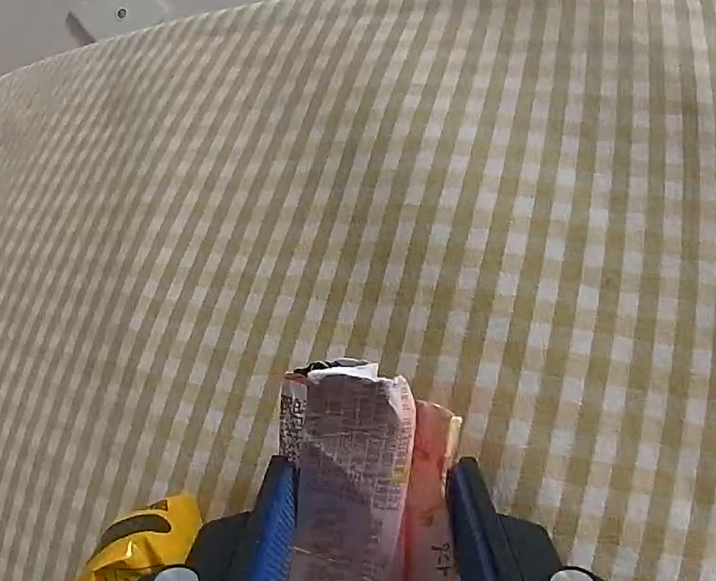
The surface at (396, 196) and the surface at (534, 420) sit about 0.07m from each other.
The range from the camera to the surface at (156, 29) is 0.26m.
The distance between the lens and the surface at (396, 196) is 0.16m.
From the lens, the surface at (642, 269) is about 0.13m away.
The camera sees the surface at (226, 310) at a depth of 0.17m.
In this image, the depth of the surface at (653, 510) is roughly 0.11m.
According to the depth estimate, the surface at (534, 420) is 0.13m from the camera.
